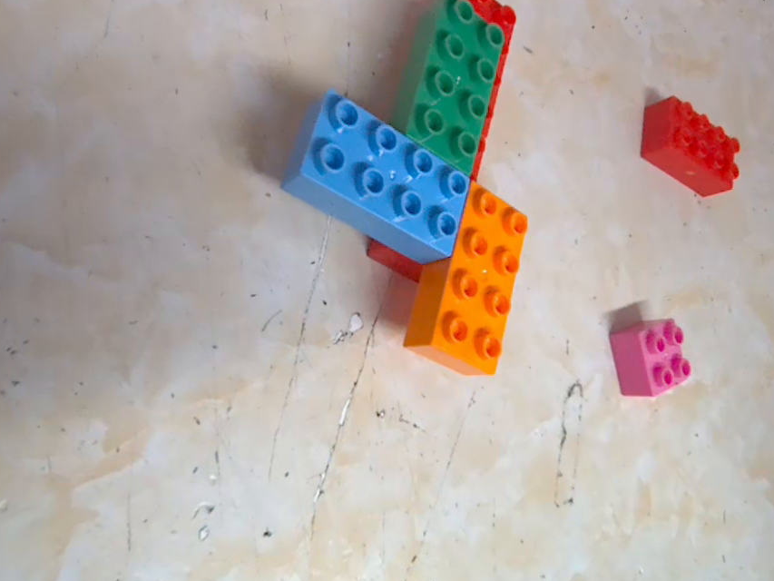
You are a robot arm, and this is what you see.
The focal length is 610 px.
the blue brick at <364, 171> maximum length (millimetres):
64
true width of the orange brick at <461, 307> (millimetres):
35
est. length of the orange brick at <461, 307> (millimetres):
65
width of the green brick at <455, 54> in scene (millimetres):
35
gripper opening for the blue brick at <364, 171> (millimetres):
36
